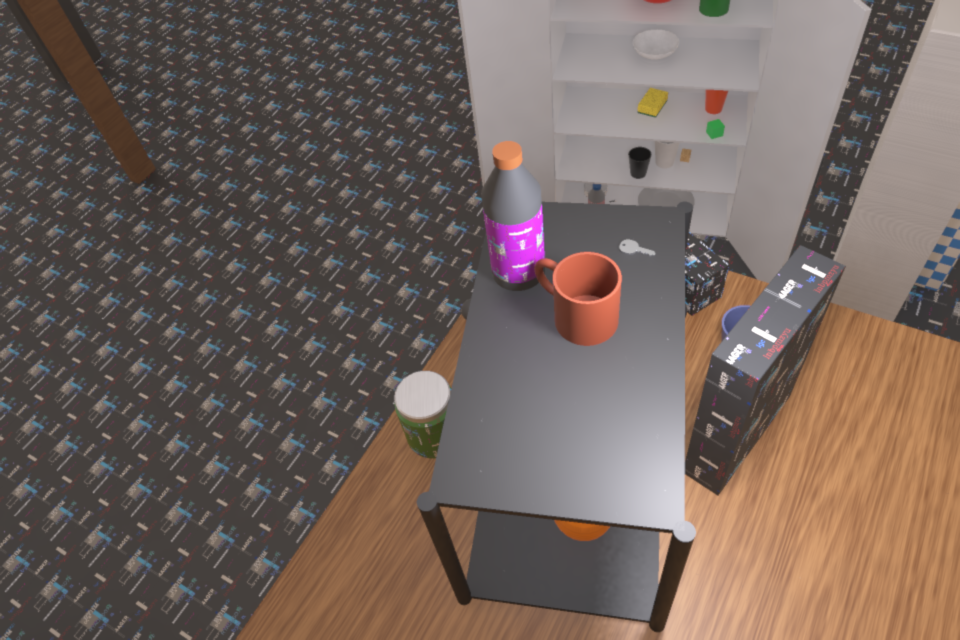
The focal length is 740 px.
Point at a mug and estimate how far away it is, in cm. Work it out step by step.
Position in the image: (587, 286)
Edges: (574, 254), (588, 345)
Size in pixels = √((588 - 574)² + (345 - 254)²) = 92 px
Physical size ≈ 10.1 cm
Depth = focal length × physical size / size in pixels = 740 × 10.1 / 92 = 81.2 cm
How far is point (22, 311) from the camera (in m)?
2.676
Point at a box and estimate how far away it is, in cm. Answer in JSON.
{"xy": [759, 366], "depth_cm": 80.0}
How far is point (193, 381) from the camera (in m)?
2.404
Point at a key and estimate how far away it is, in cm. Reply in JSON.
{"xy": [633, 248], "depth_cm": 90.2}
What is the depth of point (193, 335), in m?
2.522
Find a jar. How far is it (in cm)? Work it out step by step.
Position in the image: (422, 410)
Edges: (410, 447), (427, 371)
Size in pixels = √((427 - 410)² + (447 - 371)²) = 78 px
Physical size ≈ 11.7 cm
Depth = focal length × physical size / size in pixels = 740 × 11.7 / 78 = 111.0 cm
